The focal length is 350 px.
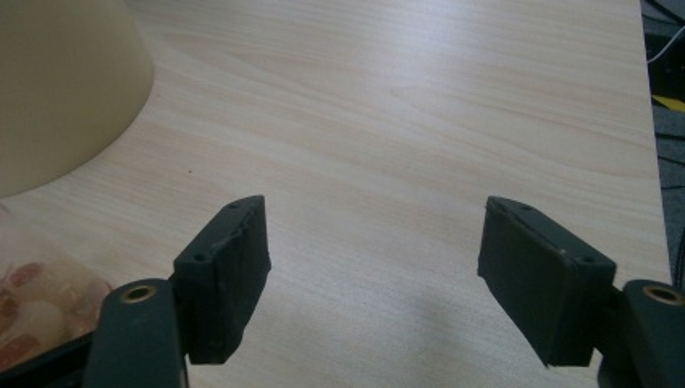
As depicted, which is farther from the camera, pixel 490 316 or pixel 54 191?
pixel 54 191

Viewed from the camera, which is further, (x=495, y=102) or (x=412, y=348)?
(x=495, y=102)

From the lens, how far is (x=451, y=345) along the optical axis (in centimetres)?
12.8

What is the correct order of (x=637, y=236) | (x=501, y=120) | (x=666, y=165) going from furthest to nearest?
1. (x=666, y=165)
2. (x=501, y=120)
3. (x=637, y=236)

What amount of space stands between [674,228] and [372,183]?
3.448 ft

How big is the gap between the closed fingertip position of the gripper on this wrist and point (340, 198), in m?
0.049

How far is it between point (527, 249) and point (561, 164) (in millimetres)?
115

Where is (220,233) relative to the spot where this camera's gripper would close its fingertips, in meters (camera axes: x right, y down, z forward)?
(-0.035, 0.002, -0.038)

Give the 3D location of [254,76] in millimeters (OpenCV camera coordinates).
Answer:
(-50, -67, 202)

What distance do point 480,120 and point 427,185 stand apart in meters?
0.051

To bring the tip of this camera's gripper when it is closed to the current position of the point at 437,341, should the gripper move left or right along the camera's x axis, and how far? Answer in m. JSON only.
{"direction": "right", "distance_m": 0.026}

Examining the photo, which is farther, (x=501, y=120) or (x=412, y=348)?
(x=501, y=120)

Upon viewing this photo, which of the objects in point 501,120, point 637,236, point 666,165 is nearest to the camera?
point 637,236

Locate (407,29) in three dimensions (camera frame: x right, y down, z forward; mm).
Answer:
(42, -104, 222)

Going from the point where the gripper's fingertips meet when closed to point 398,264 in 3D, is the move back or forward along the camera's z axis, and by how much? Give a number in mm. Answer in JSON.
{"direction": "forward", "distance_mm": 31}

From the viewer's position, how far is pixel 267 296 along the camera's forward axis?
138mm

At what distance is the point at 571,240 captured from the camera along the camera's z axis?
0.233ft

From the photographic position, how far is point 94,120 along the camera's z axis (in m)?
0.165

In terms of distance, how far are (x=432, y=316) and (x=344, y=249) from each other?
43 mm

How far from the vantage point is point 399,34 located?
21.9 centimetres

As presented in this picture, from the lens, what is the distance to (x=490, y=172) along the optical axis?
0.166m

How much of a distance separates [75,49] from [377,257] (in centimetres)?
15.4

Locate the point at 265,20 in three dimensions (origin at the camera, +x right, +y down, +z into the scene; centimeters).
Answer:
(-5.0, -11.4, 23.0)

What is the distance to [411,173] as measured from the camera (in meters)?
0.166

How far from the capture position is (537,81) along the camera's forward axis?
197 millimetres

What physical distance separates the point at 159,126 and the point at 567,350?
7.60 inches

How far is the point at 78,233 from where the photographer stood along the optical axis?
153 mm
